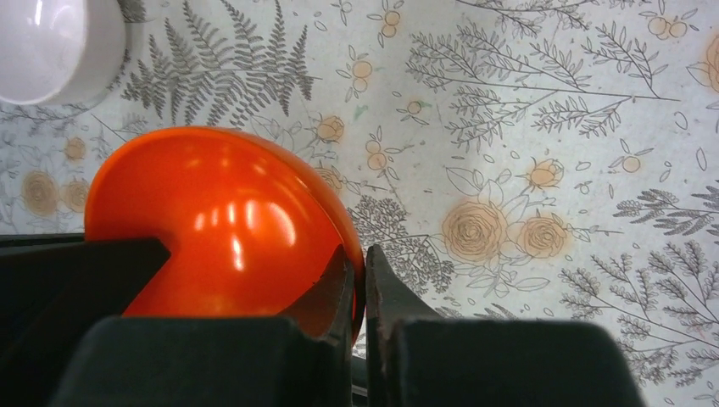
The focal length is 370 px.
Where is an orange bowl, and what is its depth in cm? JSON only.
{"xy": [205, 188], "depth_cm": 15.5}
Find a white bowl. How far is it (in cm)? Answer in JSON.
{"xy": [61, 34], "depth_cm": 27.6}
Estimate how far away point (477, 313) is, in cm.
24.1
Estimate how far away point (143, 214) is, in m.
0.15
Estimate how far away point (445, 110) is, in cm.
23.2
